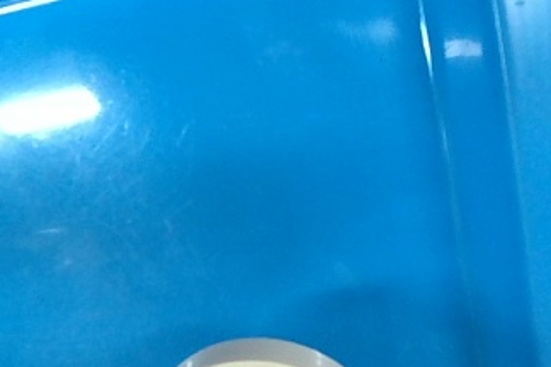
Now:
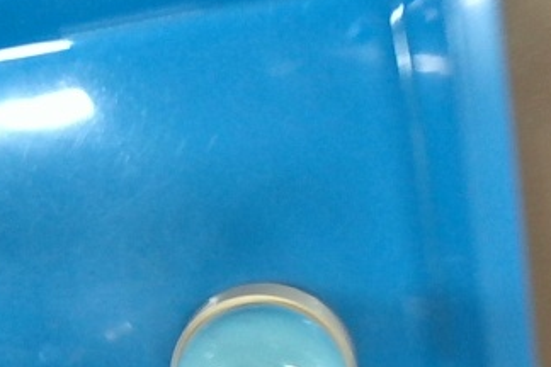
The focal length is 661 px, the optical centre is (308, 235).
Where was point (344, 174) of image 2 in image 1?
[354, 172]
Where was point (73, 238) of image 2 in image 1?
[18, 259]
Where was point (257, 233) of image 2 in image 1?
[245, 249]
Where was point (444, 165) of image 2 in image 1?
[486, 159]
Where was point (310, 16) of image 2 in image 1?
out of view
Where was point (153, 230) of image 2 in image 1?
[116, 247]
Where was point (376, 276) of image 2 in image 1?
[397, 300]
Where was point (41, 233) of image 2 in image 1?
out of view
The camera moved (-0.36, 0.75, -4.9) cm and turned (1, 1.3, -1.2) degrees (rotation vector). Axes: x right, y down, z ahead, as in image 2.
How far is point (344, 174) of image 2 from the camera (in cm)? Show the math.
Same point in image 1: (354, 172)
Lens distortion: small
With the camera's turn undone = (354, 172) rotated by (-1, -1.3, 1.2) degrees = (340, 185)
Disparity in y = 185 − 174 = 11 px
Pixels from centre = 185 − 235 = -50 px
Depth = (focal length × move down − pixels from centre × move ahead) / disparity = (661 × 0.75 − (-50) × (-4.9)) / 11 = (495.75 − 245) / 11 = 250.75 / 11 = 22.8 cm
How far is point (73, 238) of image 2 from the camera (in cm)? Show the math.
Same point in image 1: (18, 259)
Lens distortion: small
With the camera's turn undone = (18, 259) rotated by (-1, -1.3, 1.2) degrees = (-1, 265)
Disparity in x = -1 − 73 = -74 px
Pixels from centre = -1 − 308 = -309 px
Depth = (focal length × move right − pixels from centre × move ahead) / disparity = (661 × (-0.36) − (-309) × (-4.9)) / (-74) = (-237.96 − 1514.1) / (-74) = -1752.06 / (-74) = 23.7 cm
